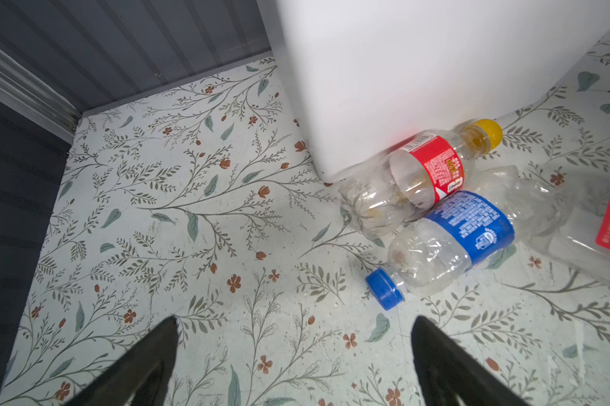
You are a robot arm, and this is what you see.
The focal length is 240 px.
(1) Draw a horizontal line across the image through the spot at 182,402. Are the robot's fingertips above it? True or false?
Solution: True
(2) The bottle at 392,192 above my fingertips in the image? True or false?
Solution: True
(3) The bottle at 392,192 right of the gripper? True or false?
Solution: True
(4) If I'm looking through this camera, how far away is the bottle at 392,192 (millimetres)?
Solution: ~206 mm
